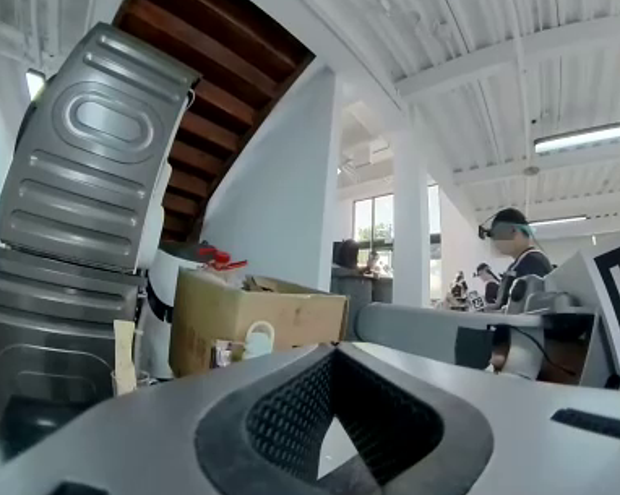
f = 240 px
The depth of pixel x=552, y=189 is 2.93 m.
The depth of pixel x=146, y=344 is 1.31 m.
The depth of pixel x=513, y=182 is 3.03 m.
The depth of pixel x=294, y=52 is 1.50 m.
